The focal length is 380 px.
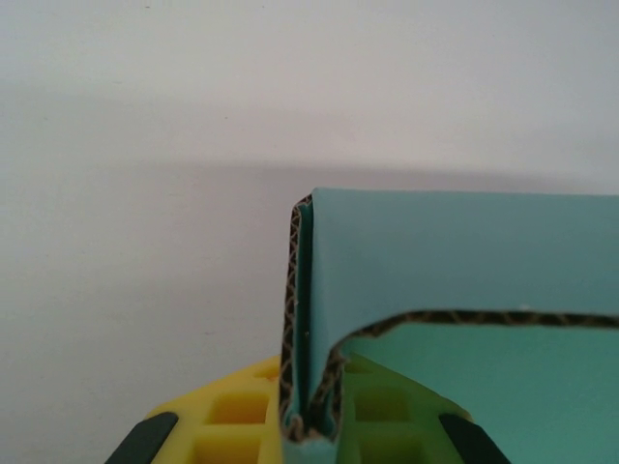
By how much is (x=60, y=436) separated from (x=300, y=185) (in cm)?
14.5

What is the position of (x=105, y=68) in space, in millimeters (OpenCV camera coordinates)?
(-110, -90, 207)

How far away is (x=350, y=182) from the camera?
0.212 m

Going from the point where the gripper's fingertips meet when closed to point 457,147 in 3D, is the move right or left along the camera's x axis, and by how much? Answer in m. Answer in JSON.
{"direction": "right", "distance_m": 0.098}

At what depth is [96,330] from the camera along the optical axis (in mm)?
146

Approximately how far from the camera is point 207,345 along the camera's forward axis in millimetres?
153

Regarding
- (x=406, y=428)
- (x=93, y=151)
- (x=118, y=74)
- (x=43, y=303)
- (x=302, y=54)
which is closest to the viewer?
(x=406, y=428)

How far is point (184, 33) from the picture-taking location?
234mm

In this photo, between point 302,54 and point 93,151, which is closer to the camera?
point 93,151

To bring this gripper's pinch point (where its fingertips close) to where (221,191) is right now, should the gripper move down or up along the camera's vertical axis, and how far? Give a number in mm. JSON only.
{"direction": "up", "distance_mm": 54}

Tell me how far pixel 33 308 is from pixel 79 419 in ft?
0.150

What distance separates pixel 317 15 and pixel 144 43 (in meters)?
0.128

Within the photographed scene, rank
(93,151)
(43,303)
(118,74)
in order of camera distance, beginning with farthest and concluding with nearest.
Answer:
(118,74) → (93,151) → (43,303)

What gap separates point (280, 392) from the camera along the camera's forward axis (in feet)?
0.232

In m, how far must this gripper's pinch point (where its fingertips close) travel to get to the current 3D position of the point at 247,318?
0.075

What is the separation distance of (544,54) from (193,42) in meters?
0.305

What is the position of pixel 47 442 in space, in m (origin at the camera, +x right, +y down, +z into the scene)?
(-0.087, 0.071, 0.126)

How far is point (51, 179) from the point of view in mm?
170

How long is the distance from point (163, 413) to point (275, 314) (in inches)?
3.96

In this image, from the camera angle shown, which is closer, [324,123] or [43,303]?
[43,303]

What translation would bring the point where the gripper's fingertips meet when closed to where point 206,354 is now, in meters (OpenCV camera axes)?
(-0.042, 0.014, 0.059)

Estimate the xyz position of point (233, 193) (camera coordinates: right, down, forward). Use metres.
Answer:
(-0.036, -0.019, 0.189)

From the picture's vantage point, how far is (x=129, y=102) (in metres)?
0.200

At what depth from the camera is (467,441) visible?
5.7 centimetres

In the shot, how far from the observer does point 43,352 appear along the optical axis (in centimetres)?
13.8

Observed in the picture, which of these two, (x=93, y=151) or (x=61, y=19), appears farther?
(x=61, y=19)

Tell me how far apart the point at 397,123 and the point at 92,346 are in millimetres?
207
